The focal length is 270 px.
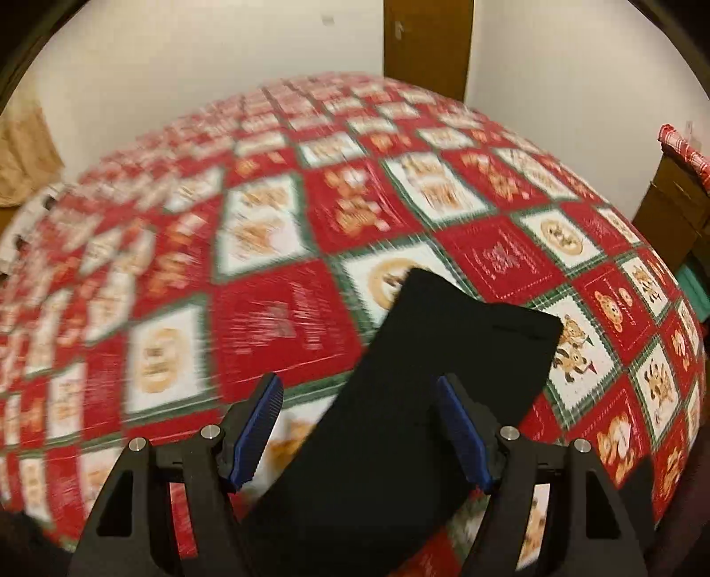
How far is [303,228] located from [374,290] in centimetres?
8.9

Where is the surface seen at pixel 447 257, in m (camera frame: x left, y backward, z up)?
(-0.069, -0.198, 0.036)

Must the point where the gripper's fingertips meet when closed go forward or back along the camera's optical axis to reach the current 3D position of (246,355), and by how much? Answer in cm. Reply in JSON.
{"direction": "forward", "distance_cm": 2.6}

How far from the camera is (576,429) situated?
0.378 ft

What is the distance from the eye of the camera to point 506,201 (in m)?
0.243

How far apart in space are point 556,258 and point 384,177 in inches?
7.49

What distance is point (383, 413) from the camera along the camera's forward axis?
0.418 feet

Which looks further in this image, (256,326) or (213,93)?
(213,93)

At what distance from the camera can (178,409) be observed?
0.133m

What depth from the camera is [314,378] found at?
5.76 inches

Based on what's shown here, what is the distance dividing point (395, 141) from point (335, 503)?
0.394 m

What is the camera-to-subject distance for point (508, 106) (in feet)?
4.861

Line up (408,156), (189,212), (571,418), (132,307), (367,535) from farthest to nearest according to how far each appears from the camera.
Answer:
1. (408,156)
2. (189,212)
3. (132,307)
4. (571,418)
5. (367,535)

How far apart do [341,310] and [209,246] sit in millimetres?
141

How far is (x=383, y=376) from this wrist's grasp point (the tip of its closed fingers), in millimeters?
18

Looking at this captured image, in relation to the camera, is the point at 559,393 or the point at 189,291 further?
the point at 189,291

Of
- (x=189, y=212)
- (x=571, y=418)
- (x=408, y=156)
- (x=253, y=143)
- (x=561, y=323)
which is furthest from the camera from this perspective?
(x=253, y=143)

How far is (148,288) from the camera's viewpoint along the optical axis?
0.196m

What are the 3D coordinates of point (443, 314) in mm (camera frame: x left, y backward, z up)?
(-54, -166, -6)

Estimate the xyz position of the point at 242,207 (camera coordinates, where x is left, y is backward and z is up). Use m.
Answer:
(0.116, -0.245, 0.099)

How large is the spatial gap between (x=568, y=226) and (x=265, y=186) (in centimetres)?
33.3

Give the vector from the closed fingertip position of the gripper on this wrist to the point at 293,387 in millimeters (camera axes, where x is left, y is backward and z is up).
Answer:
(37, -14, -9)

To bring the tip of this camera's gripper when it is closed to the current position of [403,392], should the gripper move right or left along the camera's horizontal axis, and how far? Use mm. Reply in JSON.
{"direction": "right", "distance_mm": 22}

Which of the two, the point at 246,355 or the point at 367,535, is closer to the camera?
the point at 367,535

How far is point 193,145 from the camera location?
0.439m

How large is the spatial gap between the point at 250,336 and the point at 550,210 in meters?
0.317

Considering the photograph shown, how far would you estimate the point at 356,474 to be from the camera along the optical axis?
0.108 m
